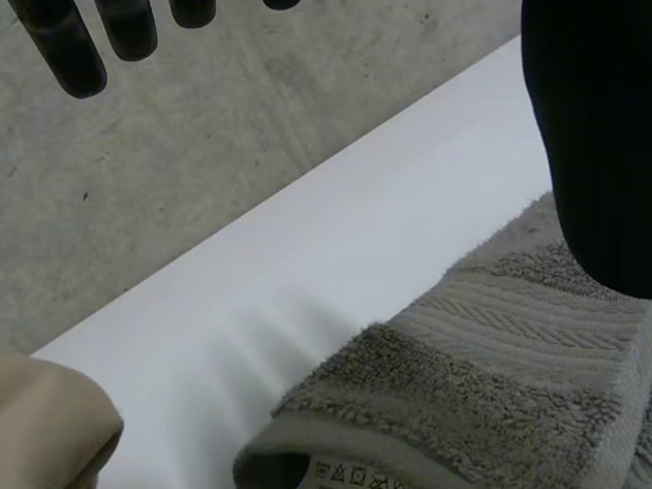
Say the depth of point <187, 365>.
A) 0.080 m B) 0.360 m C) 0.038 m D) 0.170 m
B)

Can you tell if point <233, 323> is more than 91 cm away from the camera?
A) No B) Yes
A)

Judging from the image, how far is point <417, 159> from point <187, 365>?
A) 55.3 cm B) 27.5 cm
B)

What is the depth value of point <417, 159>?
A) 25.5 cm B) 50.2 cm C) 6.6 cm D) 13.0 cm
B)

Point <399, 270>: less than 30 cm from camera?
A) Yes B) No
B)

